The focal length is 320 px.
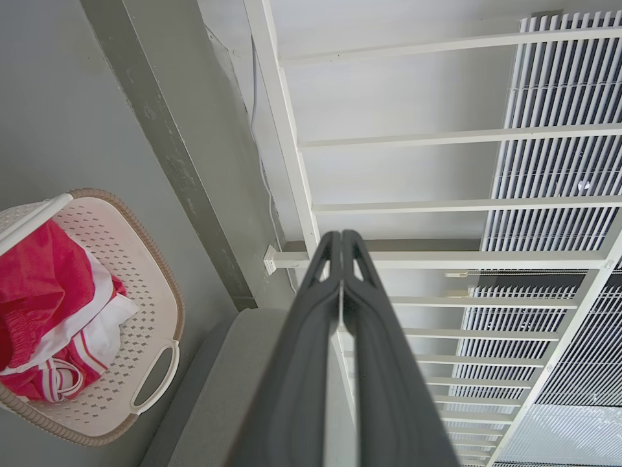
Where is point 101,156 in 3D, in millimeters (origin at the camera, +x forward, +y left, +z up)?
(547, 359, 132)

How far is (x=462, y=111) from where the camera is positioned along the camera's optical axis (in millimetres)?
872

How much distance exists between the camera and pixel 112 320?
1.661 feet

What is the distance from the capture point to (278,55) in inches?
25.26

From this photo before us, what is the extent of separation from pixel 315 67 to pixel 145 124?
1.586 ft

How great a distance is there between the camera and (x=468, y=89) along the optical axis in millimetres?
830

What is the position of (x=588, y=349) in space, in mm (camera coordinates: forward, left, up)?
(1232, -1168, -491)

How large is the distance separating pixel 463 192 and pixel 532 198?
0.223 meters

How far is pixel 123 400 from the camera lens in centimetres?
44.7

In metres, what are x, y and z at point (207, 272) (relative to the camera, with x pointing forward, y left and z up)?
(0.850, 0.271, -0.103)

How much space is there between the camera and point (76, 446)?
0.481m

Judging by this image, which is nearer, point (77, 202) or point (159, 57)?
point (77, 202)

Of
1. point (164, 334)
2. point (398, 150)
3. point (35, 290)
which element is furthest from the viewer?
point (398, 150)

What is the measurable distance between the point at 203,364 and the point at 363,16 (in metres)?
0.903

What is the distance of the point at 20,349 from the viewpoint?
0.360 m

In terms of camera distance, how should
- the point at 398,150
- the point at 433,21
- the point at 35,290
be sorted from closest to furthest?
the point at 35,290
the point at 433,21
the point at 398,150

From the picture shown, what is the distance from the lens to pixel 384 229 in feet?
3.826

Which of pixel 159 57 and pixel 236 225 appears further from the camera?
pixel 236 225

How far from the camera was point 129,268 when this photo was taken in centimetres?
50.0

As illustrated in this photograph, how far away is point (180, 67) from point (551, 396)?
2.064 meters

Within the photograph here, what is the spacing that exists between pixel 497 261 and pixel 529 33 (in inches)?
23.32

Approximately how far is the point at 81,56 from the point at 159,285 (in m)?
0.393

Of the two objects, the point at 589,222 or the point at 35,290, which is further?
the point at 589,222
